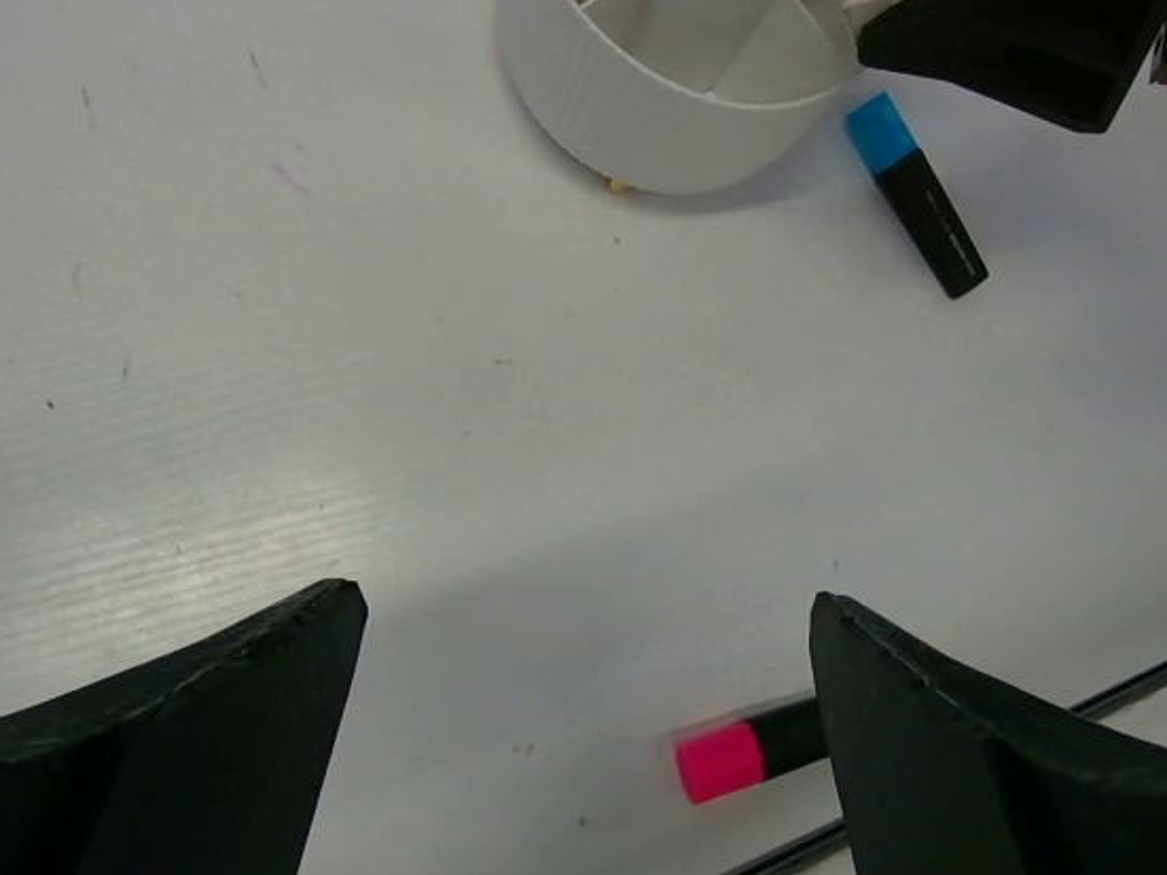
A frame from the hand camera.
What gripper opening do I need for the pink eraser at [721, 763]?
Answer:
1.4 inches.
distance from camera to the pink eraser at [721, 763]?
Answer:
13.6 inches.
